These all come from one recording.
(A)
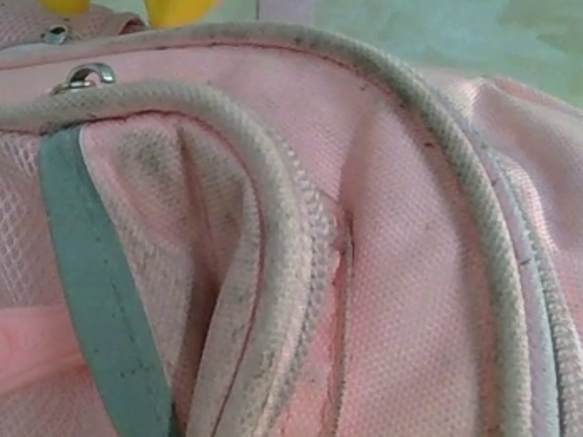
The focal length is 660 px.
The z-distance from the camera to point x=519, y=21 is 30.2 cm.
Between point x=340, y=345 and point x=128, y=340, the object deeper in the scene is point x=340, y=345.
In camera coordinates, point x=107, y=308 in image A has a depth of 9.9 cm.
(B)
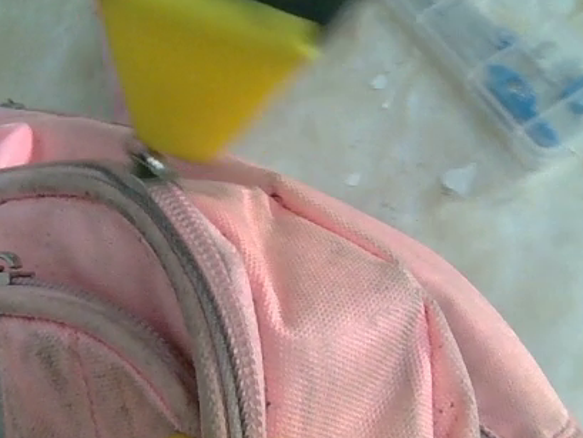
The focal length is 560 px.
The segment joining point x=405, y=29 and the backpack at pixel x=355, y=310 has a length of 17.2 cm.
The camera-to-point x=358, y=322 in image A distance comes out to 11.6 cm.
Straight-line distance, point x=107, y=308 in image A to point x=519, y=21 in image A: 25.7 cm.
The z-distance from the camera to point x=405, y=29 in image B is 25.4 cm.
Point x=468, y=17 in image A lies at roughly 30.6 cm from the camera.
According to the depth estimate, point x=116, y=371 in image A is 9.1 cm from the camera.
